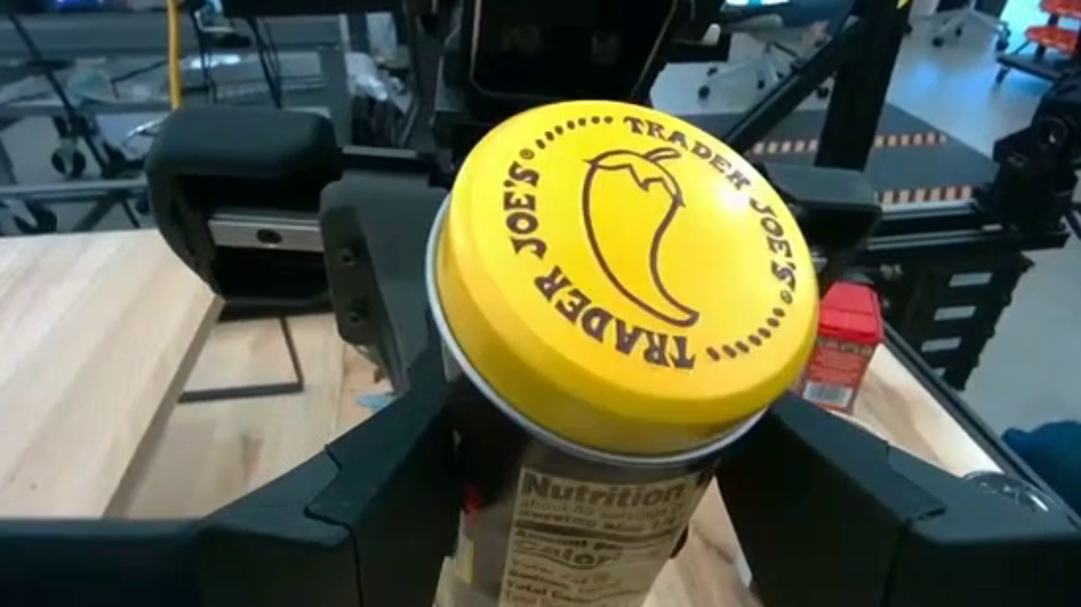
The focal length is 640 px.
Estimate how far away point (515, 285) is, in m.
0.067
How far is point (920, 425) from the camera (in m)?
0.466
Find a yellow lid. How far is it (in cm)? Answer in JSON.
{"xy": [631, 266], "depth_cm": 7.1}
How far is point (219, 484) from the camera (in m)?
0.422
